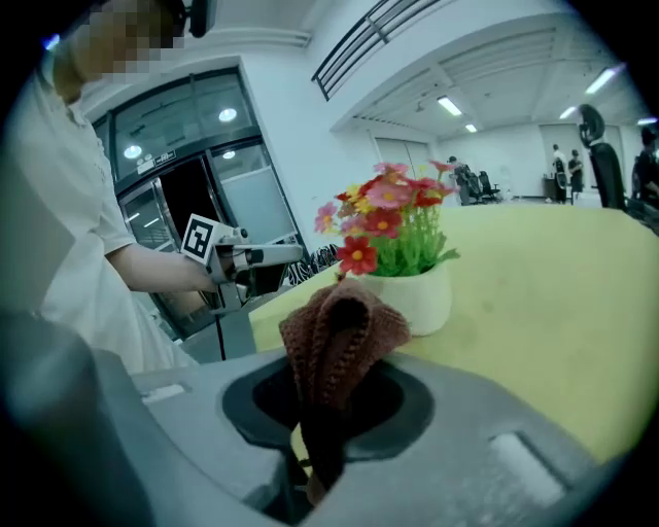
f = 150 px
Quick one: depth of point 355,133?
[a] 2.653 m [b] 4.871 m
a
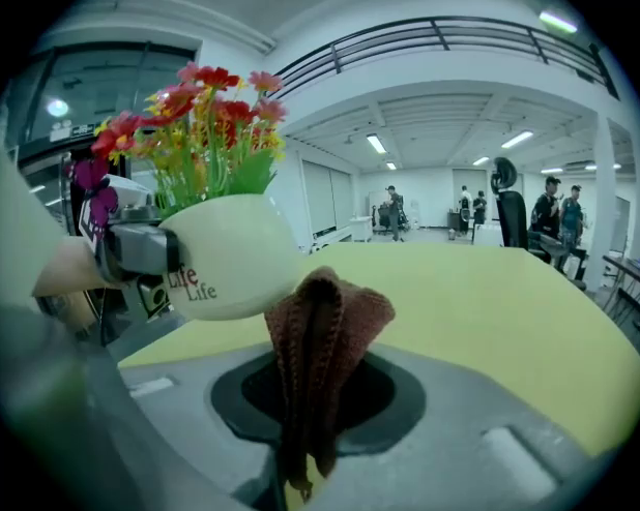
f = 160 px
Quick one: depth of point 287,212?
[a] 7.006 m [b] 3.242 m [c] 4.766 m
b
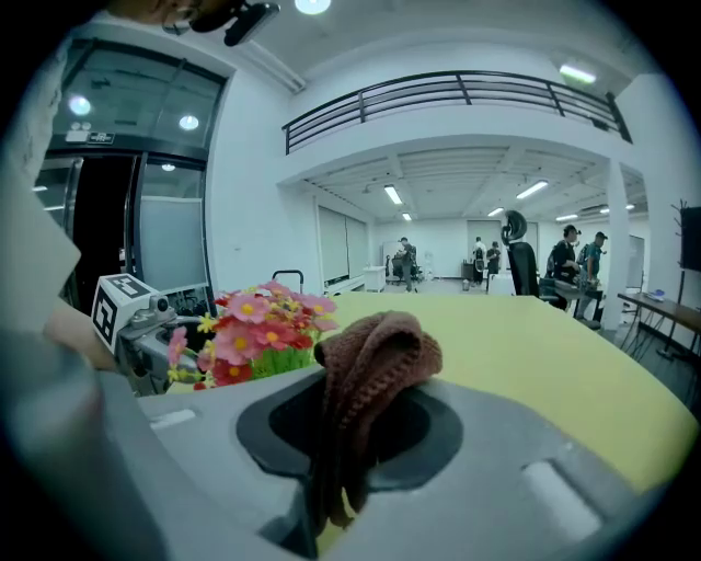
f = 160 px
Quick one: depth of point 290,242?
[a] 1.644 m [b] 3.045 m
b
